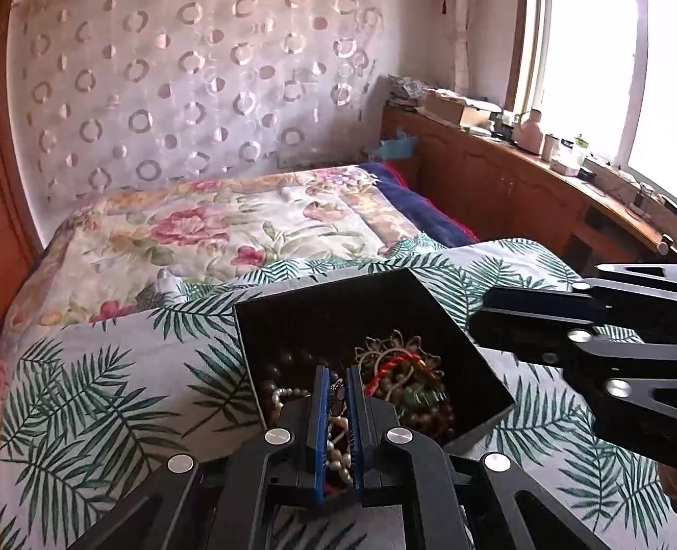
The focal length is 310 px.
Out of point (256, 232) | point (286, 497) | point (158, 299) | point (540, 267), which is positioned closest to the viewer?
point (286, 497)

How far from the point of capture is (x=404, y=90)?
1799mm

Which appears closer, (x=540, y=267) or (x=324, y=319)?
(x=324, y=319)

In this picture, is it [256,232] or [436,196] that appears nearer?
[256,232]

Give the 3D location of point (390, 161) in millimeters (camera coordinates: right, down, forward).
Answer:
(300, -663, 1728)

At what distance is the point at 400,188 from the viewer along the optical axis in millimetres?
1243

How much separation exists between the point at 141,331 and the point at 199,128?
178.5 cm

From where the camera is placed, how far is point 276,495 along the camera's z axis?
6.2 cm

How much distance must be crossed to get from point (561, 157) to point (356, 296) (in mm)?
1457

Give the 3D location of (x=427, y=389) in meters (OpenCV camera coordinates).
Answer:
(0.055, 0.070, 0.180)

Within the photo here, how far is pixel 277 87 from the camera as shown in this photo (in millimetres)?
1648

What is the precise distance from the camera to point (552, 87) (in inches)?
50.97

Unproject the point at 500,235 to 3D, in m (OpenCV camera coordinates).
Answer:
(0.802, -0.204, 1.404)

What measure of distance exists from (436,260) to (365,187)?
0.964 meters

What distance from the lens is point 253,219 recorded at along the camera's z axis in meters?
0.984

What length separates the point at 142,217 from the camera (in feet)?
3.176

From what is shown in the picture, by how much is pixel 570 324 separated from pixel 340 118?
2092mm

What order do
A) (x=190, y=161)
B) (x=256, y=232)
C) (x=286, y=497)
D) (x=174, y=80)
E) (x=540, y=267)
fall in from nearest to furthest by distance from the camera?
1. (x=286, y=497)
2. (x=540, y=267)
3. (x=256, y=232)
4. (x=174, y=80)
5. (x=190, y=161)

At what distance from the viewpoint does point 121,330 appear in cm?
22.7

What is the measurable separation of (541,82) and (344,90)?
1.267 meters

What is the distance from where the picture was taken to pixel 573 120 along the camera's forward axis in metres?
1.240

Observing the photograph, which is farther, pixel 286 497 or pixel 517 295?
pixel 517 295

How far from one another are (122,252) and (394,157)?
59.08 inches
